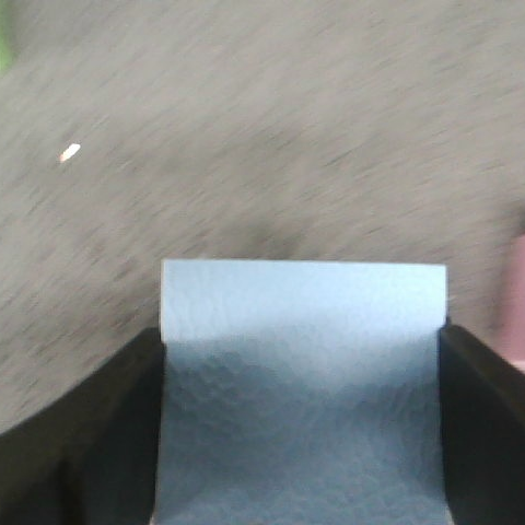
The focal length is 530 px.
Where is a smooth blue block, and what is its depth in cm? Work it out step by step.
Location: (302, 409)
Edges: (165, 392), (436, 392)
Apparent size = 436 - 165 = 271 px
True size ≈ 5.4 cm
Depth = focal length · true size / apparent size = 530 · 5.4 / 271 = 10.6 cm
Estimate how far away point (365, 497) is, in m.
0.10
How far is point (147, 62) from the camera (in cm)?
26.8
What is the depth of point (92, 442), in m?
0.07
